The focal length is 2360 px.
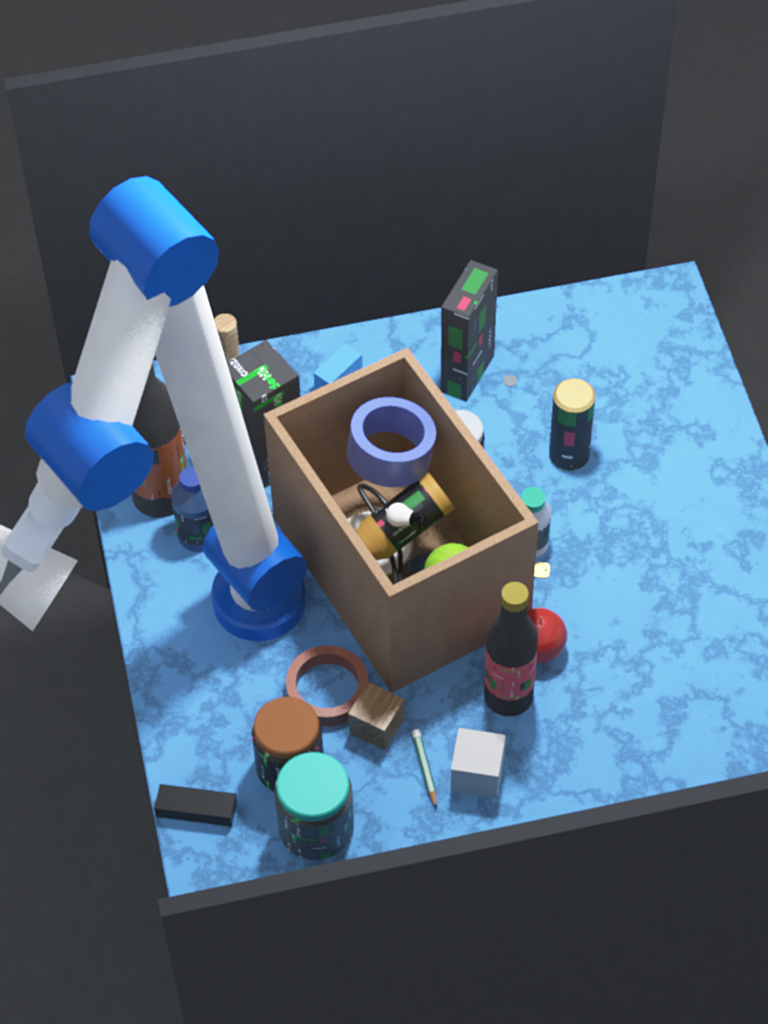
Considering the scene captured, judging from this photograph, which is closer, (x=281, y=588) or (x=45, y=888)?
(x=281, y=588)

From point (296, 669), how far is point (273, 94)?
77.8cm

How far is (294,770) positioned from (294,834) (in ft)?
0.24

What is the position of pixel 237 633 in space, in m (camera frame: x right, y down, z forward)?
(-0.180, 0.149, 2.897)

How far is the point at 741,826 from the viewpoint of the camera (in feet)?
8.42

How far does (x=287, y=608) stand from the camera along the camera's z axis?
9.484 feet

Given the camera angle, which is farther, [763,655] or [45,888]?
[45,888]

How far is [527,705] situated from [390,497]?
35.2 cm

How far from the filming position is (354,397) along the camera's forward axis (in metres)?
2.88

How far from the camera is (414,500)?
2844 millimetres

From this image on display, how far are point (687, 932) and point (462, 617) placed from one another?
0.46 m

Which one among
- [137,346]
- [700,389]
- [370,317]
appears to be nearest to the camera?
[137,346]

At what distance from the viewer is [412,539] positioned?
2.86m

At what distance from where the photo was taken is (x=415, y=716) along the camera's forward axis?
111.93 inches

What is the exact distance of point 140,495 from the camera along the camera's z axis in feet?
9.78

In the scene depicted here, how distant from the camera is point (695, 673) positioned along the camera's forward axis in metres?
2.87

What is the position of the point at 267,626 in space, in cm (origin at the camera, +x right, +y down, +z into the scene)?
(-14.2, 14.0, 287.9)
